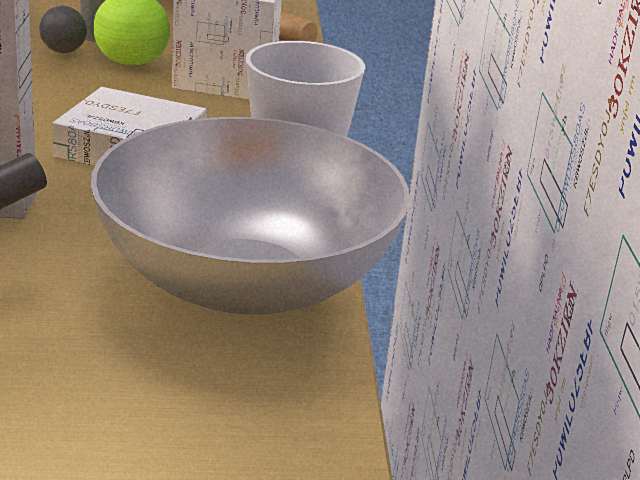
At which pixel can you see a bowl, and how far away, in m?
(249,210), 0.756 m

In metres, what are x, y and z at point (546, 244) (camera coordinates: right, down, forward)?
(0.160, 0.003, 0.824)

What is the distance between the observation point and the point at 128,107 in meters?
0.847

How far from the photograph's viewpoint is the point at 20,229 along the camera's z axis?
0.736m

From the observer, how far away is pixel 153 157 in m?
0.733

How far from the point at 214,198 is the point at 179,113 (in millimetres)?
117

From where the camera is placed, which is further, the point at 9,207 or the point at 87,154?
the point at 87,154

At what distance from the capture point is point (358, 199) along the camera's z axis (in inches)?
28.89

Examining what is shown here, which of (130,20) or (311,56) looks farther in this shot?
(130,20)

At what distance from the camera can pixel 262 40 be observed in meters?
0.920

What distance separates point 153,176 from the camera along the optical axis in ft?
2.406

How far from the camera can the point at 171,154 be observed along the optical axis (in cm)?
74.2

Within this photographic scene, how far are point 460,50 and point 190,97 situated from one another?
33.4 centimetres

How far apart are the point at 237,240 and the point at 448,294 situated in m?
0.464

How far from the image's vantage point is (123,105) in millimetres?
850

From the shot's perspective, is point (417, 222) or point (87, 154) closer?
point (87, 154)

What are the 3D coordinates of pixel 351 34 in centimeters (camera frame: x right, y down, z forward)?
(9.0, -58.4, 332.6)

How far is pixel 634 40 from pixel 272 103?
237mm
